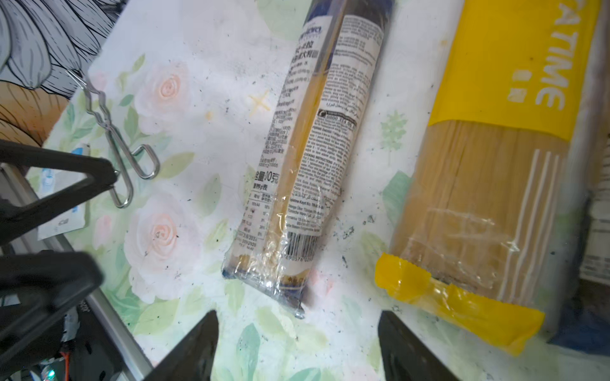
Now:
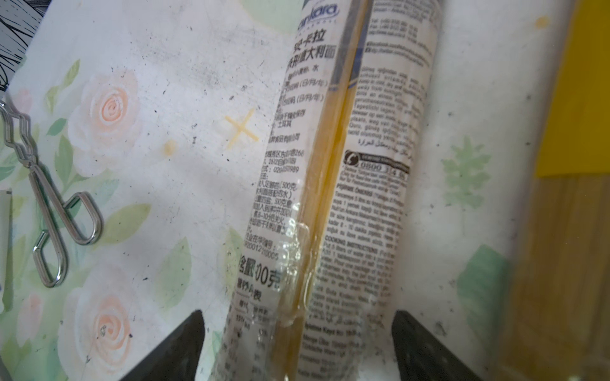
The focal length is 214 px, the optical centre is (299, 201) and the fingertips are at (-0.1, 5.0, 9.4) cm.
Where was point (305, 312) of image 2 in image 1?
[290, 193]
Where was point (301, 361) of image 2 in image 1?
[287, 218]
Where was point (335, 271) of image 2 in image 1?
[308, 171]
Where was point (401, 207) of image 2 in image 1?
[347, 141]
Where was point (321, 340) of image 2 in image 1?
[298, 207]
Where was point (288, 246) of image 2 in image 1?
[283, 158]
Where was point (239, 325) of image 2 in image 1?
[253, 207]
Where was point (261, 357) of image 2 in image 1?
[265, 219]
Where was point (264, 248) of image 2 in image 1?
[270, 163]
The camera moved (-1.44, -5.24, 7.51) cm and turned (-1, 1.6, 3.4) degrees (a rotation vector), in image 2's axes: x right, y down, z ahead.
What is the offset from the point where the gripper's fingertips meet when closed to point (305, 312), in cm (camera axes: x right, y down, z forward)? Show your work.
In image 1: (290, 193)
Lens distortion: small
With the camera's turn undone = (290, 193) rotated by (1, -1.6, -3.4) degrees = (283, 190)
Parallax in y = 190 − 312 = -122 px
Pixels from centre = 190 − 201 = -11 px
Depth = (focal length × move down − pixels from centre × move ahead) / parallax = (214 × (-5.24) − (-11) × 7.51) / (-122) = (-1121.36 − (-82.61)) / (-122) = -1038.75 / (-122) = 8.5 cm
Right of the camera ≈ 0.2 cm
Down from the camera ≈ 4.1 cm
Offset = (right, down, depth) − fingertips = (0.2, 4.1, 8.5) − (-0.1, 5.0, 9.4) = (0.3, -0.9, -0.9) cm
Is that point where the fingertips would close? maybe
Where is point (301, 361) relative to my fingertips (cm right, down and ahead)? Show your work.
In image 1: (287, 218)
Lens distortion: small
With the camera's turn undone = (287, 218) rotated by (1, -1.6, -3.4) degrees = (282, 215)
Parallax in y = 215 − 361 = -146 px
Pixels from centre = 215 − 201 = 14 px
Depth = (focal length × move down − pixels from centre × move ahead) / parallax = (214 × (-5.24) − 14 × 7.51) / (-146) = (-1121.36 − 105.14) / (-146) = -1226.5 / (-146) = 8.4 cm
Right of the camera ≈ 0.1 cm
Down from the camera ≈ 5.9 cm
Offset = (right, down, depth) − fingertips = (0.1, 5.9, 8.4) − (-0.1, 5.0, 9.4) = (0.2, 0.9, -1.0) cm
Is that point where the fingertips would close? yes
